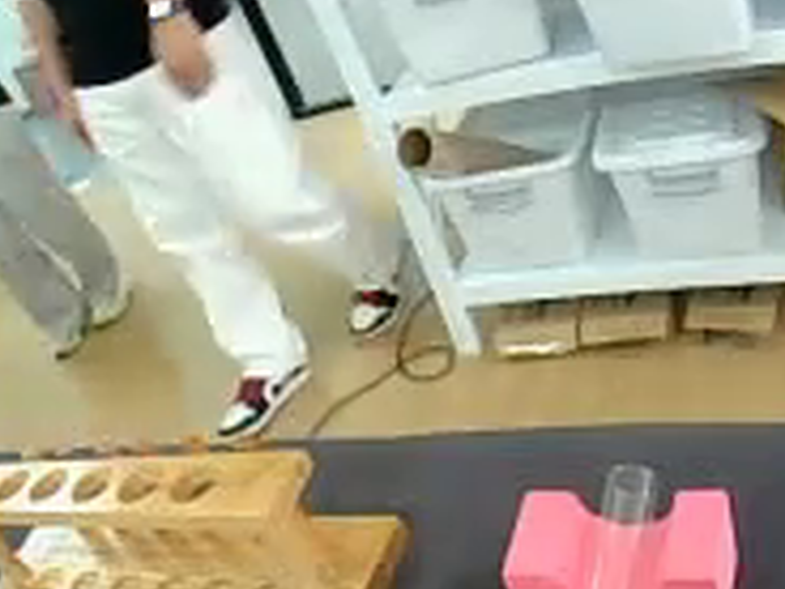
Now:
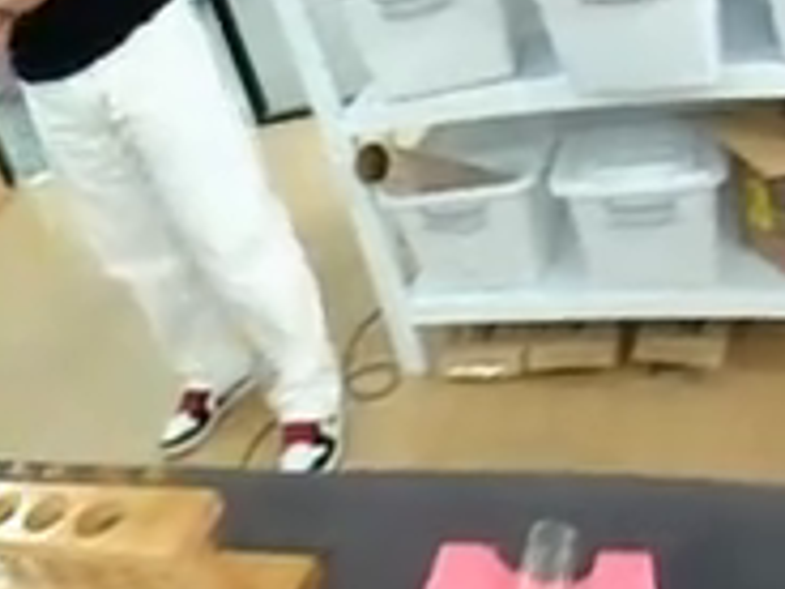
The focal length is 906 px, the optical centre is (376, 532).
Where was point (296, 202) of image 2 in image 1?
[340, 192]
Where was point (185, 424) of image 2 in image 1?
[244, 413]
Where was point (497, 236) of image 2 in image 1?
[542, 214]
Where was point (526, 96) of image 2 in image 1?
[562, 73]
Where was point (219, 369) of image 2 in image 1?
[275, 356]
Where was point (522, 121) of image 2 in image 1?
[560, 99]
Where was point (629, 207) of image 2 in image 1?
[671, 177]
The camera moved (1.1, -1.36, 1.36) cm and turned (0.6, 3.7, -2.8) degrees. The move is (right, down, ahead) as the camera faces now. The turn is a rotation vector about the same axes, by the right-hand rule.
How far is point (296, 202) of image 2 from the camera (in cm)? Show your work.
Same point in image 1: (340, 192)
Lens distortion: too large to triangulate
Depth ≈ 275.2 cm
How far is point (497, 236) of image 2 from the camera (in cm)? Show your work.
Same point in image 1: (542, 214)
Lens distortion: too large to triangulate
Depth ≈ 157.1 cm
